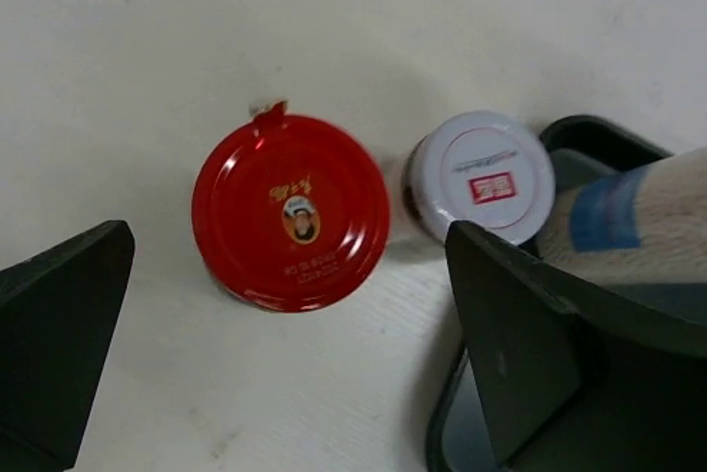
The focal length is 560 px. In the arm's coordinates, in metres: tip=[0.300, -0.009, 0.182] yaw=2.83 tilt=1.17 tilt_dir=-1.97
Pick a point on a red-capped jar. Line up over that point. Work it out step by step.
Red-capped jar: at (293, 212)
Going straight down, the gripper lands at: (272, 249)
Gap right in the picture ≈ 0.007 m
Gap up in the picture ≈ 0.012 m
Picture right, in the arm's axes = (cos(yaw), sin(yaw)) = (cos(2.83), sin(2.83)) = (-0.952, 0.307)
Picture up, in the arm's axes = (-sin(yaw), cos(yaw)) = (-0.307, -0.952)
Move = gap right × picture right + gap up × picture up = 0.007 × (-0.952, 0.307) + 0.012 × (-0.307, -0.952) = (-0.010, -0.009) m
Goal = tip + move = (0.300, -0.009) + (-0.010, -0.009) = (0.290, -0.018) m
Length of the move = √((-0.010)² + (-0.009)²) = 0.013 m
Lined up before moving (within 0.02 m)? 0.013 < 0.02, so yes
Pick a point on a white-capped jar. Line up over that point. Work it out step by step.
White-capped jar: at (482, 176)
Going straight down, the gripper lands at: (272, 249)
Gap right in the picture ≈ 0.095 m
Gap up in the picture ≈ 0.038 m
Picture right, in the arm's axes = (cos(yaw), sin(yaw)) = (cos(2.83), sin(2.83)) = (-0.952, 0.307)
Picture up, in the arm's axes = (-sin(yaw), cos(yaw)) = (-0.307, -0.952)
Move = gap right × picture right + gap up × picture up = 0.095 × (-0.952, 0.307) + 0.038 × (-0.307, -0.952) = (-0.102, -0.007) m
Goal = tip + move = (0.300, -0.009) + (-0.102, -0.007) = (0.198, -0.016) m
Length of the move = √((-0.102)² + (-0.007)²) = 0.102 m
Lined up before moving (within 0.02 m)? 0.102 ≥ 0.02, so no
